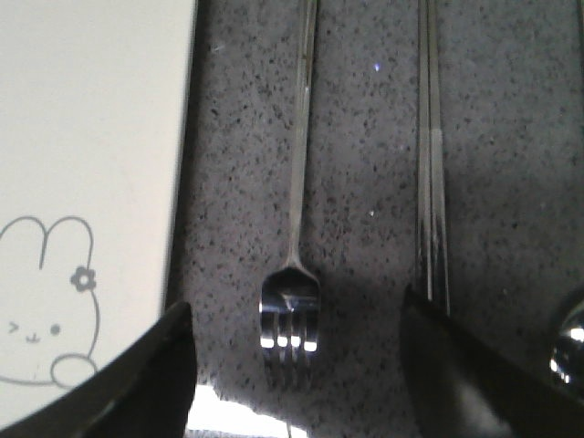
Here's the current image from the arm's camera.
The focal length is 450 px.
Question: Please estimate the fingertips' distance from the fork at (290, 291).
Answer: 64 mm

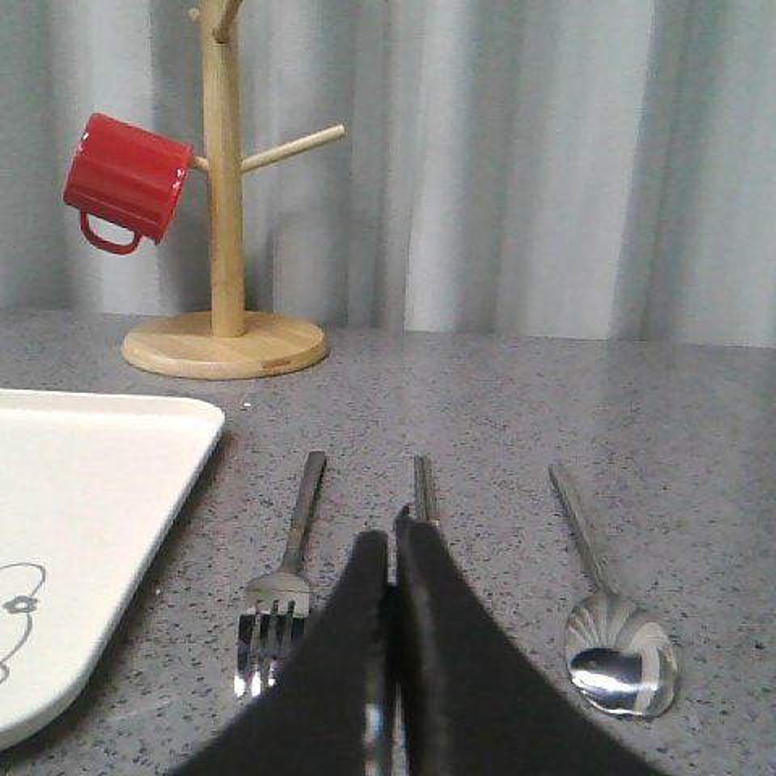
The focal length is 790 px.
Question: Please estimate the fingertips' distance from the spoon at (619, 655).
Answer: 187 mm

